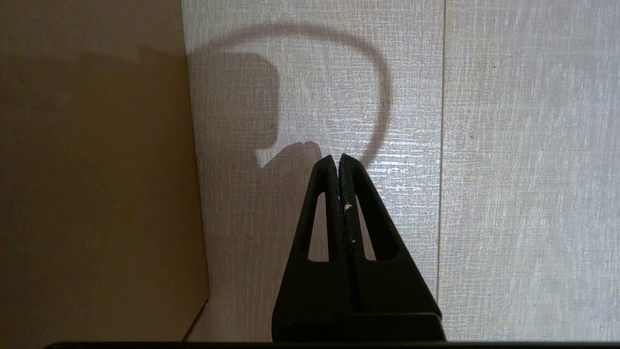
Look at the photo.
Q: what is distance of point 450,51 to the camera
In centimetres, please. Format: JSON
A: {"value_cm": 19}
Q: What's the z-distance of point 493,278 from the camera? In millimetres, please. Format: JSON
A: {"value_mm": 206}
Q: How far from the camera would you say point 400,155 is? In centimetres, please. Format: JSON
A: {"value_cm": 19}
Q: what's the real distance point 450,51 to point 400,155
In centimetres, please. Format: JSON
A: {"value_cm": 7}
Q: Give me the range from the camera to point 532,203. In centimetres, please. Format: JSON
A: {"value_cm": 20}
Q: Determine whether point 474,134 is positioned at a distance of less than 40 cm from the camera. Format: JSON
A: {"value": true}
